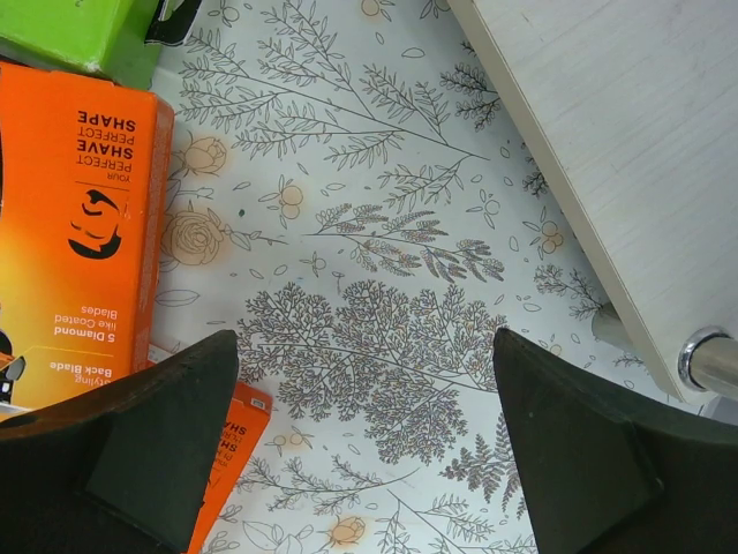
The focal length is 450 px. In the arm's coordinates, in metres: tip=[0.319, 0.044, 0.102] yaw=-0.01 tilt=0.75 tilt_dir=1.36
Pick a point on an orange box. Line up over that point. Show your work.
Orange box: pixel (85, 143)
Spot straight below the gripper: (336, 294)
Gap right in the picture ≈ -0.096 m
Gap up in the picture ≈ 0.066 m
Picture right, in the arm's axes = (cos(yaw), sin(yaw)) = (cos(-0.01), sin(-0.01)) = (1.000, -0.010)
Picture up, in the arm's axes = (-sin(yaw), cos(yaw)) = (0.010, 1.000)
Move = gap right × picture right + gap up × picture up = -0.096 × (1.000, -0.010) + 0.066 × (0.010, 1.000) = (-0.095, 0.067) m
Goal = tip + move = (0.319, 0.044) + (-0.095, 0.067) = (0.224, 0.111) m
Distance to move = √((-0.095)² + 0.067²) = 0.116 m
Lined up already (within 0.02 m)? 0.116 ≥ 0.02, so no
